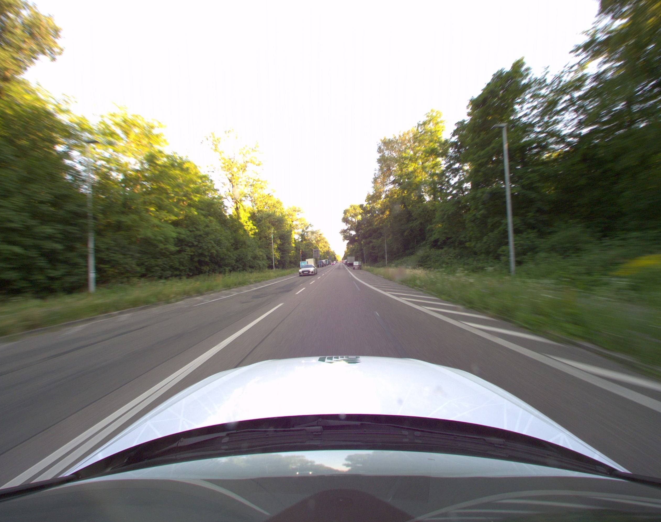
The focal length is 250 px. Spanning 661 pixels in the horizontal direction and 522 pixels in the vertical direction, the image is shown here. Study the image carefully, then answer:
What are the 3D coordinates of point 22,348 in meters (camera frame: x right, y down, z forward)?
(-6.86, 1.93, 5.82)

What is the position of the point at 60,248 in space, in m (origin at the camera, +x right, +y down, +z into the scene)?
(-12.83, -0.56, 12.32)

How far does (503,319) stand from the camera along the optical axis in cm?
629

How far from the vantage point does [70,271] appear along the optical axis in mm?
13718

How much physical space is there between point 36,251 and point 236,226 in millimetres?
23069

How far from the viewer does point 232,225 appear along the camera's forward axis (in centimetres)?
3425

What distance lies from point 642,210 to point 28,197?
1120 inches

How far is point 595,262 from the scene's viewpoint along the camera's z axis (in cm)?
983

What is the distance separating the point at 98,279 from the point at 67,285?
2.91 meters

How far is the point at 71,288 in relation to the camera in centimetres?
1520

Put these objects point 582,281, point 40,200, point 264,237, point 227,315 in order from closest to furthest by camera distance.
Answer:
1. point 227,315
2. point 582,281
3. point 40,200
4. point 264,237

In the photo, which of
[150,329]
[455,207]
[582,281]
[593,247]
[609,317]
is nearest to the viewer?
[609,317]

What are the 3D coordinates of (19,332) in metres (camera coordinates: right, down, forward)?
(-8.25, 1.87, 6.92)

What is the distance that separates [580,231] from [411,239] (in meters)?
31.1

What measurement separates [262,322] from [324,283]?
11493 mm

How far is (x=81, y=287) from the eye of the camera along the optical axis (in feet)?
50.8

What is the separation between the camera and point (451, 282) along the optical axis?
417 inches

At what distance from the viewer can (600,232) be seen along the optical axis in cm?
1372

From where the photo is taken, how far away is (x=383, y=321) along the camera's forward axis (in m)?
6.33

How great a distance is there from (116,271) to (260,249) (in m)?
24.8

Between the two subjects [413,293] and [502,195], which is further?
[502,195]

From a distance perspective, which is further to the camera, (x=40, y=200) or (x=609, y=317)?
(x=40, y=200)

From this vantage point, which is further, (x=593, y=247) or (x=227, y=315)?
(x=593, y=247)
